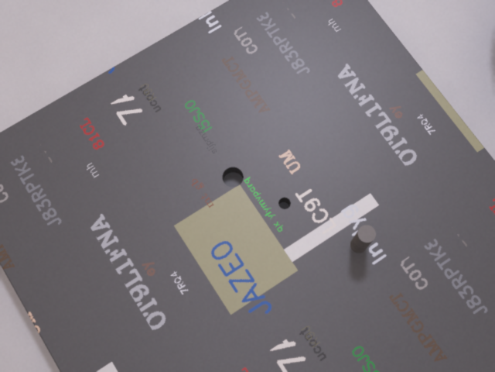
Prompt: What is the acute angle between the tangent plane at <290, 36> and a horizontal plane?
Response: 0 degrees

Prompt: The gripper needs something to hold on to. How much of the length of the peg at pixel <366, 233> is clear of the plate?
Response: 0.02 m

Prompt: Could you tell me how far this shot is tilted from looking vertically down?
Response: 16 degrees

